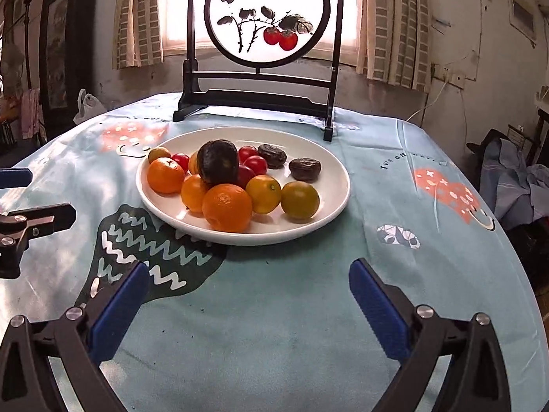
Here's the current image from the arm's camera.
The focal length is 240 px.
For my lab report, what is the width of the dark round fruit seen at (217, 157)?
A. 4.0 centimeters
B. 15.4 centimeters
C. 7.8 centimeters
A

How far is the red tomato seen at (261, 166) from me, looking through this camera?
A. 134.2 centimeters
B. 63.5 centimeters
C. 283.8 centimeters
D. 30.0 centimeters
D

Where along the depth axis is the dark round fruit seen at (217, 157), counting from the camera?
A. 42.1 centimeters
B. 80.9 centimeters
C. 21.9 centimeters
C

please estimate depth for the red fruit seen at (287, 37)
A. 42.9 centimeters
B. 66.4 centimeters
A

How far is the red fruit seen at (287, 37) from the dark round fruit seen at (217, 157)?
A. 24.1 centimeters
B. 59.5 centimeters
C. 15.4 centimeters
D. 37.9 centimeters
D

